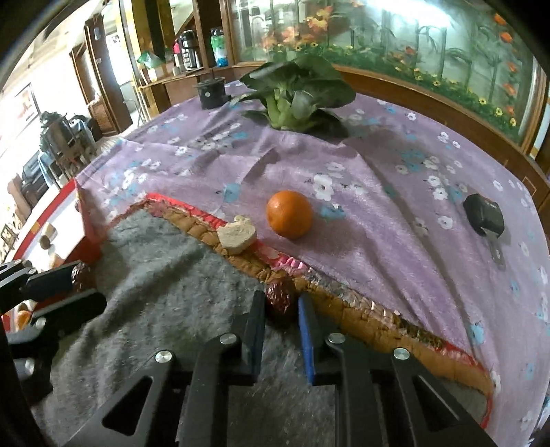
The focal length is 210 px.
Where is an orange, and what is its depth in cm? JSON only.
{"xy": [289, 213], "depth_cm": 14.0}
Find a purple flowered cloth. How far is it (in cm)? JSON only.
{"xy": [409, 166], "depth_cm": 21.2}
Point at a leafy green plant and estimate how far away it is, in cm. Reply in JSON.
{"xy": [295, 90], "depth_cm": 20.0}
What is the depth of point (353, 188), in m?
0.162
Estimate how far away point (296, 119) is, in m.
0.229
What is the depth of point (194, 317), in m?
0.126
